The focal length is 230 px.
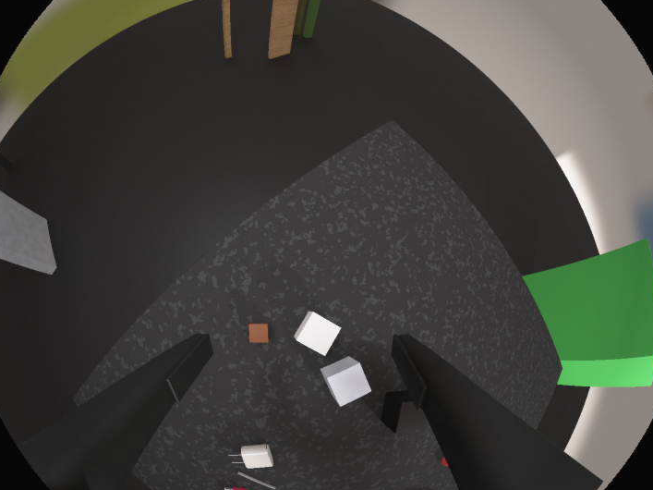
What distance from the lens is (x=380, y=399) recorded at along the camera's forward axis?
0.241 metres

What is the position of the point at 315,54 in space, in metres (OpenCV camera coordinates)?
(-0.094, -1.603, 1.460)

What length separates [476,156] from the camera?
1.504 meters

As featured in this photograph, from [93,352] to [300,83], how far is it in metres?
2.027

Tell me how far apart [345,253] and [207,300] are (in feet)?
0.578

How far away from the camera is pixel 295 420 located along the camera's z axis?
0.705ft

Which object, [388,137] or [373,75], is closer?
[388,137]

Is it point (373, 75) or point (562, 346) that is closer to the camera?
point (562, 346)

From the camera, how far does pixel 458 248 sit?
32.8 centimetres

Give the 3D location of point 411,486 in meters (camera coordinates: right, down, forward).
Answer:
(0.137, 0.390, 0.202)

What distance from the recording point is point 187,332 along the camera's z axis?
0.217 meters

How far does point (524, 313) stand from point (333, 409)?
41.5cm

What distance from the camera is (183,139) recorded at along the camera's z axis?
101.7 centimetres

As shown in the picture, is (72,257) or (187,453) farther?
(72,257)

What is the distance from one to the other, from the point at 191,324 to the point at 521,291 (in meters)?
0.568

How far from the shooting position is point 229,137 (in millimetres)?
1076

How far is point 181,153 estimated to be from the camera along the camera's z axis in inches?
39.09
